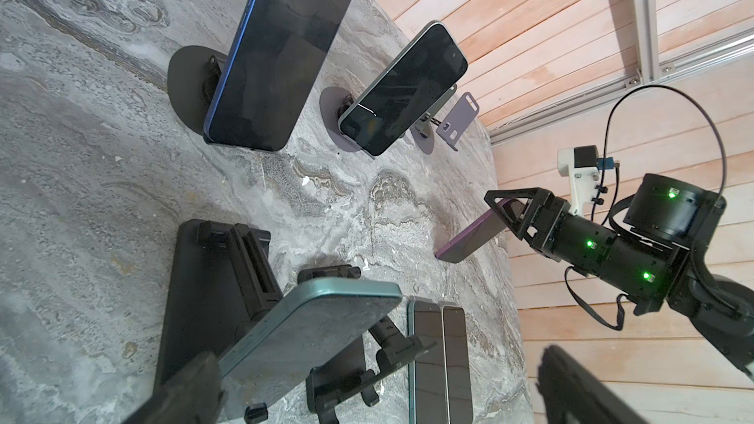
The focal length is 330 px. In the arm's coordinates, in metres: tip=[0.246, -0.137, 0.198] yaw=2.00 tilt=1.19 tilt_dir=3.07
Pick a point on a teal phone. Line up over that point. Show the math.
Teal phone: pixel (331, 307)
Where the gripper would land: (148, 363)
Gap right in the picture ≈ 0.023 m
Gap up in the picture ≈ 0.020 m
Picture right, in the arm's axes = (cos(yaw), sin(yaw)) = (cos(2.00), sin(2.00)) = (-0.416, 0.909)
Picture up, in the arm's axes = (-sin(yaw), cos(yaw)) = (-0.909, -0.416)
Move = gap right × picture right + gap up × picture up = 0.023 × (-0.416, 0.909) + 0.020 × (-0.909, -0.416) = (-0.028, 0.013) m
New position = tip + move = (0.246, -0.137) + (-0.028, 0.013) = (0.218, -0.124) m
Distance to move = √((-0.028)² + 0.013²) = 0.031 m
Lined up already (within 0.02 m)? 0.031 ≥ 0.02, so no
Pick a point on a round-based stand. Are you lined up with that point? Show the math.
Round-based stand: pixel (195, 65)
Where the gripper would land: (148, 363)
Gap right in the picture ≈ -0.028 m, after correcting for the viewing angle (in raw pixels, the point is right of the landing spot)
Gap up in the picture ≈ 0.206 m
Picture right, in the arm's axes = (cos(yaw), sin(yaw)) = (cos(2.00), sin(2.00)) = (-0.416, 0.909)
Picture up, in the arm's axes = (-sin(yaw), cos(yaw)) = (-0.909, -0.416)
Move = gap right × picture right + gap up × picture up = -0.028 × (-0.416, 0.909) + 0.206 × (-0.909, -0.416) = (-0.176, -0.111) m
New position = tip + move = (0.246, -0.137) + (-0.176, -0.111) = (0.070, -0.248) m
Distance to move = √((-0.176)² + (-0.111)²) = 0.208 m
Lined up (within 0.02 m)? 0.208 ≥ 0.02, so no
